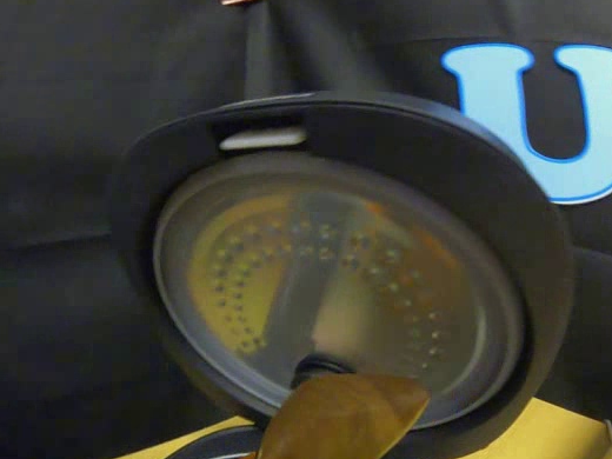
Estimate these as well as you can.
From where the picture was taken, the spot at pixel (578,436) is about 13.1in away.
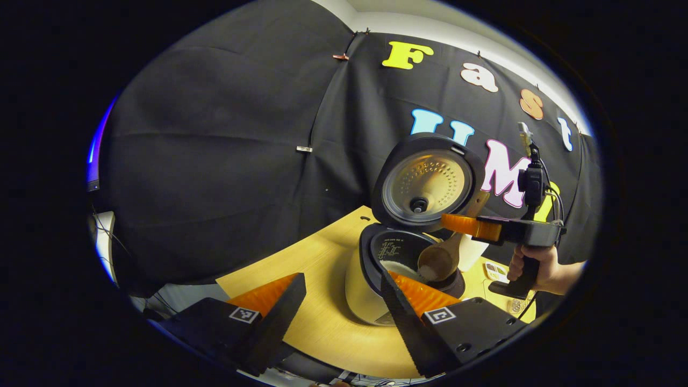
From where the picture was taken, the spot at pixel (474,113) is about 23.0in away.
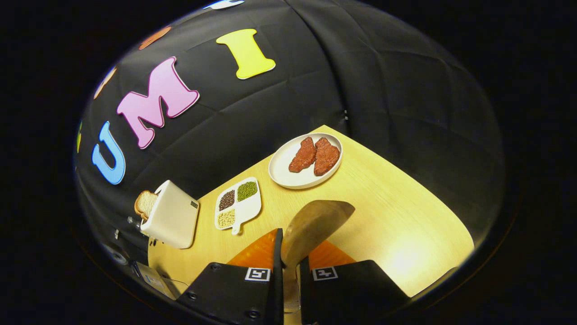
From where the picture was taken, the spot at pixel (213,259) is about 9.6in away.
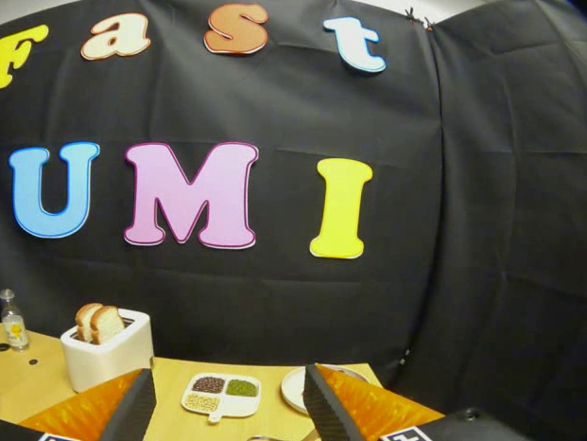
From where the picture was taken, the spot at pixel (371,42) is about 35.0in away.
